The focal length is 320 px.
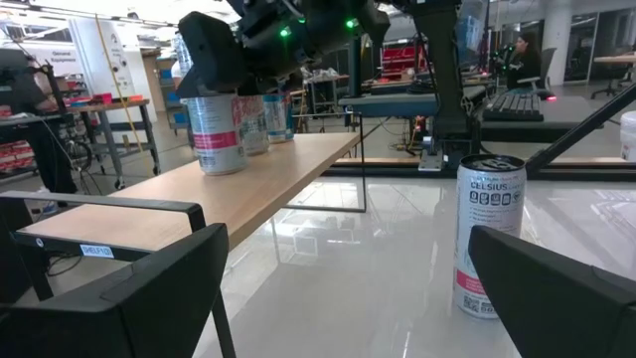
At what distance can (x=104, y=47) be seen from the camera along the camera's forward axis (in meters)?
3.29

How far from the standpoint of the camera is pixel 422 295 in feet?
1.21

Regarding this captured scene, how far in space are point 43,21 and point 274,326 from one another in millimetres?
4696

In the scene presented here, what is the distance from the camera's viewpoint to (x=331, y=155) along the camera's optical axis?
0.43 meters

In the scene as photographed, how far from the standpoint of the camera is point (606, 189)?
1.916ft

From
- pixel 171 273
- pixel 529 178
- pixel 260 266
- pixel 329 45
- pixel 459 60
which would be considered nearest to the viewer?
pixel 171 273

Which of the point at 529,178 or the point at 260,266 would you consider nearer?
the point at 260,266

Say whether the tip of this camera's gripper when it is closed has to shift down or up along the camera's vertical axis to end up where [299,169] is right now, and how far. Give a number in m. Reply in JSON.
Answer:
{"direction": "up", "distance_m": 0.033}

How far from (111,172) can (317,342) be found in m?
3.88

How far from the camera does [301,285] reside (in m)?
0.41

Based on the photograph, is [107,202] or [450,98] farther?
[450,98]

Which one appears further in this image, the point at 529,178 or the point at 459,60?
the point at 529,178

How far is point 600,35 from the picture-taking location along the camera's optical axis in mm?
3359

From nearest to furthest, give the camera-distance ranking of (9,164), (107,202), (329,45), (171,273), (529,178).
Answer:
(171,273) < (107,202) < (329,45) < (529,178) < (9,164)

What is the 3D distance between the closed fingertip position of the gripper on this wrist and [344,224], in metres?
0.46

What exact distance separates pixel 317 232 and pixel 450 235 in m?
0.21

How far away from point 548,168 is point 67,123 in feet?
10.45

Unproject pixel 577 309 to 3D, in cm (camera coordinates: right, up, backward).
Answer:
(5.5, -2.7, -6.8)

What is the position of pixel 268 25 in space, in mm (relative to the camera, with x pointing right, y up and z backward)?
(-50, 149, -305)

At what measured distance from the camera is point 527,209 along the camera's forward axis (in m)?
0.55

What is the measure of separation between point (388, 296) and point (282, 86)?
0.28 metres

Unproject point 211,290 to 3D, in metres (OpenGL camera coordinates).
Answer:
(-0.032, -0.032, -0.092)

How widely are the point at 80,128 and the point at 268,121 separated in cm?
371.3

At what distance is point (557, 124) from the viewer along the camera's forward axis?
2.745ft

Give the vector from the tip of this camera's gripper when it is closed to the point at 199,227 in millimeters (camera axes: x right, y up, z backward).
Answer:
(-81, -8, -79)

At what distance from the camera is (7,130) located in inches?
88.11

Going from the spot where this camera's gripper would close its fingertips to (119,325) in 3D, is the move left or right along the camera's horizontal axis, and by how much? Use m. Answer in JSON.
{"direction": "left", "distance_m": 0.045}
